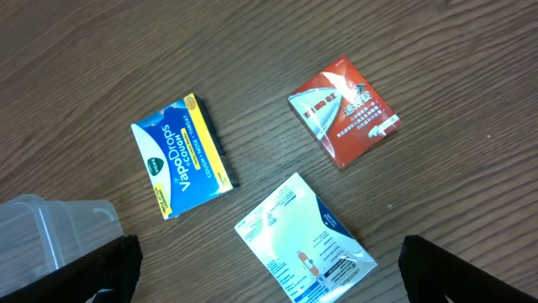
Moving the container located at (53, 231) which way, right or left, would make it more off-centre in the picture?

left

If the image were rotated a full 360 degrees, which side would the container located at (53, 231) be on, left or right?

left

